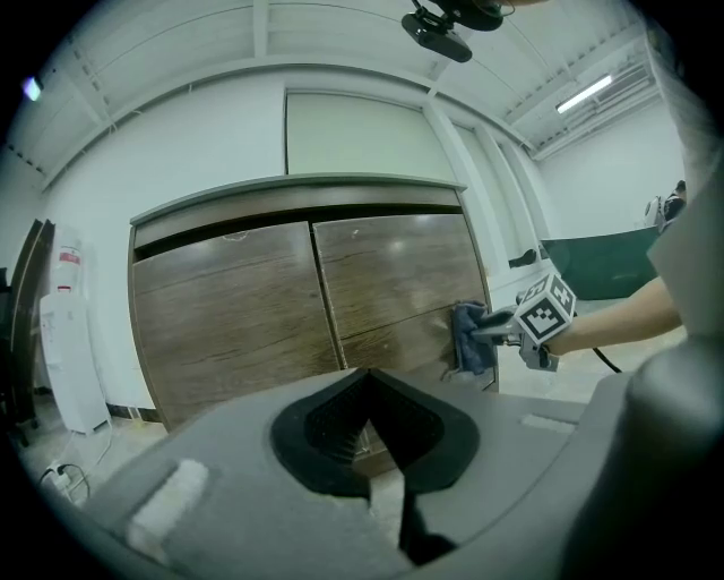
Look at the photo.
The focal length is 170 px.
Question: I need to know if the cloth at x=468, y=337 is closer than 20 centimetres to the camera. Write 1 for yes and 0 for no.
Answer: 0

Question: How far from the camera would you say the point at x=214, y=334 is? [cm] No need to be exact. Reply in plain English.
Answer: Estimated at 21 centimetres.

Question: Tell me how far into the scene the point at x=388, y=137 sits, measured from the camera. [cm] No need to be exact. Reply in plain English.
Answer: Around 120 centimetres.

